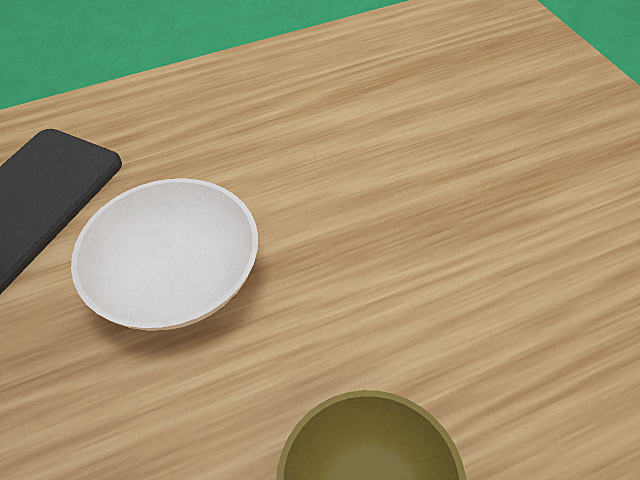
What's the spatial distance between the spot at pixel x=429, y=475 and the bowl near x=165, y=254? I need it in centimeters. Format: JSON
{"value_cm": 19.1}
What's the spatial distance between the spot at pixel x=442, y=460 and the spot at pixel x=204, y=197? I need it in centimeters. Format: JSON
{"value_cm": 19.7}
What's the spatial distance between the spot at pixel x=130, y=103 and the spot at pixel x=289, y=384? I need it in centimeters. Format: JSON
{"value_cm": 25.6}
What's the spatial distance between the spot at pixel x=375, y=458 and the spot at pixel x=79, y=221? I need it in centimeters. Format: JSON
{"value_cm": 23.2}
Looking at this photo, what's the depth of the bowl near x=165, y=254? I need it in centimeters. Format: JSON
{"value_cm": 35.3}
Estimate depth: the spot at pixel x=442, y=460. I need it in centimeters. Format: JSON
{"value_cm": 26.4}
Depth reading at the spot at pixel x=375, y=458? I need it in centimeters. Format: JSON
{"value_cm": 27.9}
